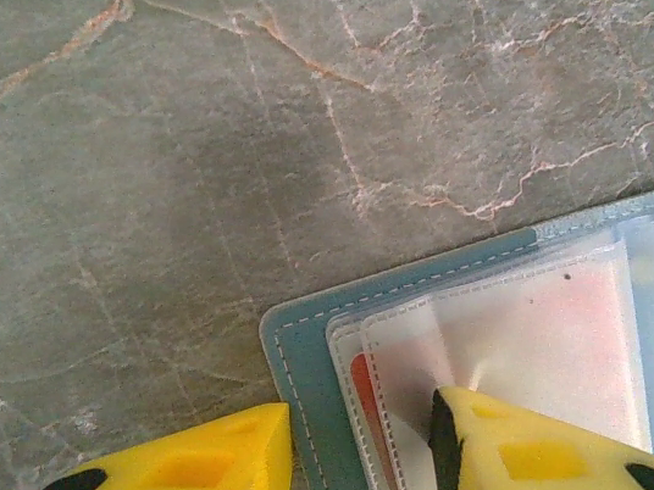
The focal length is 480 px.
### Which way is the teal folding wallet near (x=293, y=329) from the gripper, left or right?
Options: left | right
left

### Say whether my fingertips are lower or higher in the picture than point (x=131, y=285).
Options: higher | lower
lower

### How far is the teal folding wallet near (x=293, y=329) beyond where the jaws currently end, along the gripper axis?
6 millimeters

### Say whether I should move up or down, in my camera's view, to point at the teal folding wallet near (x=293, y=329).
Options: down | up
up

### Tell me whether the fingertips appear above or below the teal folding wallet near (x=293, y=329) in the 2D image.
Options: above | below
below

